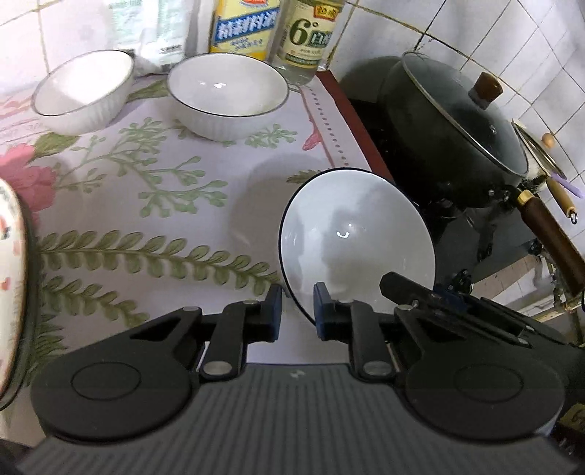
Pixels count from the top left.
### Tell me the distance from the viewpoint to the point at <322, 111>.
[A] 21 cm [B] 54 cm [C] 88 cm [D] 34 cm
D

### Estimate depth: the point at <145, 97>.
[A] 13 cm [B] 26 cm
B

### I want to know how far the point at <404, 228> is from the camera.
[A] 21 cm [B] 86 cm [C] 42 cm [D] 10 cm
A

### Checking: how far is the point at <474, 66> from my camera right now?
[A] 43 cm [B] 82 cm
A

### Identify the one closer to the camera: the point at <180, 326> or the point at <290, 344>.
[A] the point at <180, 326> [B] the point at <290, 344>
A

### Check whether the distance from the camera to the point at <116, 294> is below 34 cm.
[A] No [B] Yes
B

